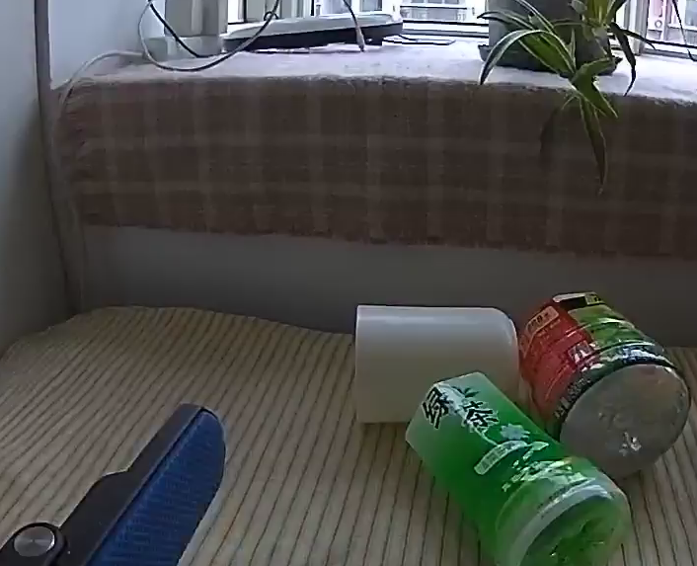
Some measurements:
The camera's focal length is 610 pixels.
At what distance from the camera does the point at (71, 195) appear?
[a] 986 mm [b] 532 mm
[b] 532 mm
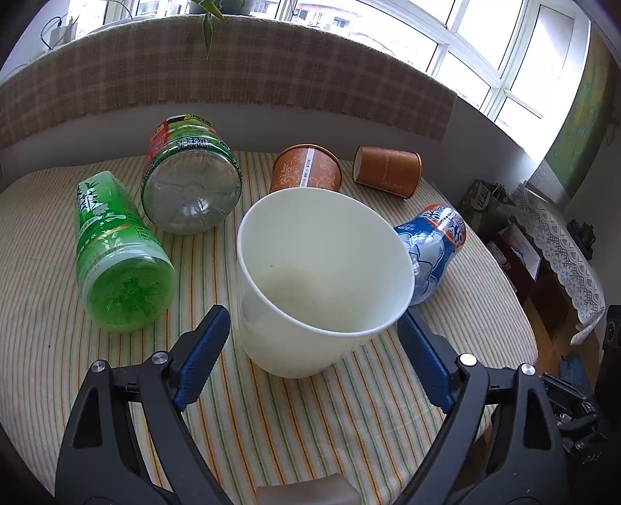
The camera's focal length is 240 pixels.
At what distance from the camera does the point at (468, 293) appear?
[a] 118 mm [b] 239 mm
[b] 239 mm
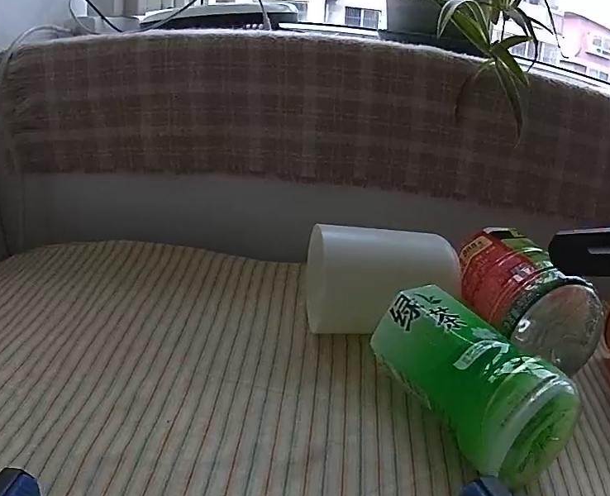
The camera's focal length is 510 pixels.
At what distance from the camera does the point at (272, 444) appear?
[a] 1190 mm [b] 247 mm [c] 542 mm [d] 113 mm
[b] 247 mm
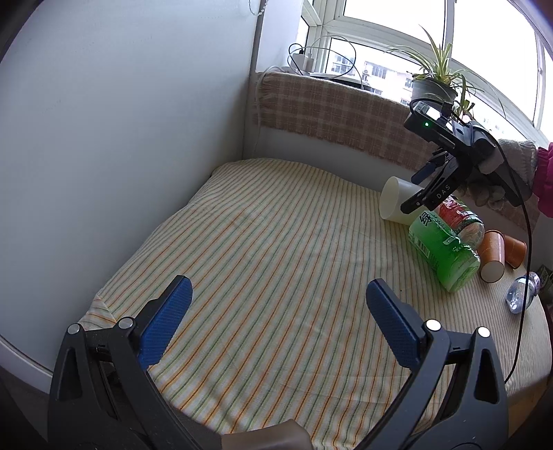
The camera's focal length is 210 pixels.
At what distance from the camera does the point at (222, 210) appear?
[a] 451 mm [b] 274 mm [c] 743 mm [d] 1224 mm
[b] 274 mm
